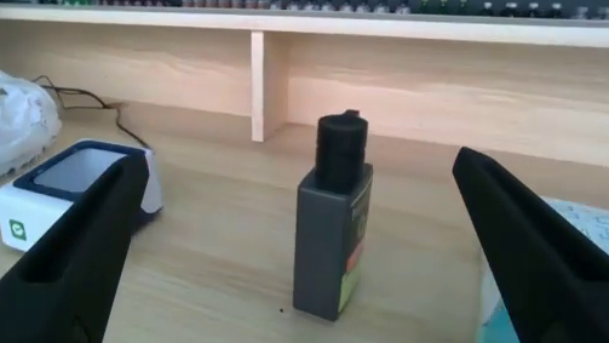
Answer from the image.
Where along the depth axis is the point at column 160, row 338, counting from the camera?
[A] 299 mm [B] 1236 mm [C] 608 mm
A

How far away does the point at column 171, row 338 sit from the point where this was shot?
[A] 300 mm [B] 679 mm [C] 1021 mm [D] 451 mm
A

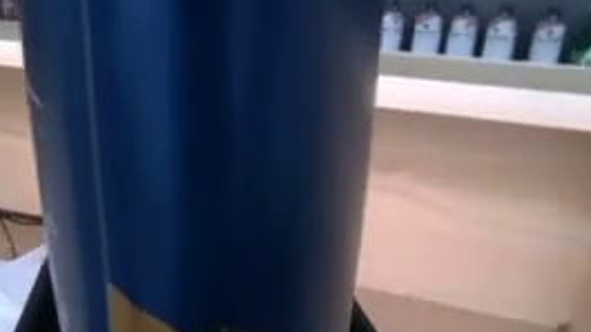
Where along the depth axis is the point at column 424, row 301, counting from the camera?
[A] 914 mm [B] 584 mm [C] 373 mm [D] 1431 mm
B

How far away does the point at column 498, row 166 sit from the point where this was shot?
[A] 1097 mm [B] 552 mm
B

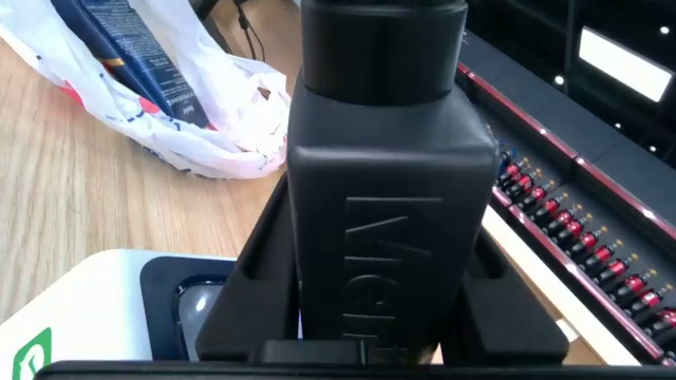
Where along the depth axis is the point at column 444, row 248, counting from the camera?
[A] 108 mm [B] 279 mm [C] 173 mm [D] 67 mm
D

How far away does the point at column 598, row 285 sit from the point where this was shot?
[A] 1631 mm [B] 3549 mm
A

